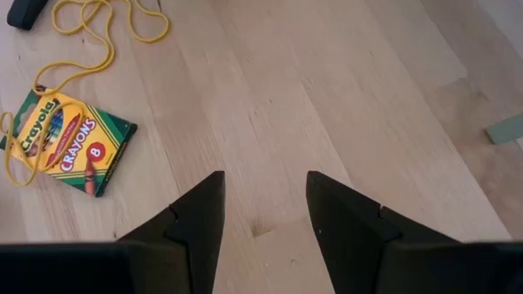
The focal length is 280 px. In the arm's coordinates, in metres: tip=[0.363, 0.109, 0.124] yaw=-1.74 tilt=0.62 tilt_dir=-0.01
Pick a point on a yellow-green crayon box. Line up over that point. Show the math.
Yellow-green crayon box: at (84, 168)
Spot straight below the gripper: (273, 198)
Gap right in the image ≈ -0.165 m
Gap up in the image ≈ 0.024 m
Image right, in the arm's axes = (cos(yaw), sin(yaw)) = (cos(-1.74), sin(-1.74)) = (-0.168, -0.986)
Image up, in the arm's axes = (-sin(yaw), cos(yaw)) = (0.986, -0.168)
Move = gap right * image right + gap up * image up = -0.165 * (-0.168, -0.986) + 0.024 * (0.986, -0.168) = (0.051, 0.159) m
Goal = tip + move = (0.363, 0.109) + (0.051, 0.159) = (0.414, 0.268) m
Distance to move = sqrt(0.051^2 + 0.159^2) = 0.167 m
Lined up to begin with (within 0.02 m)? 0.167 >= 0.02, so no
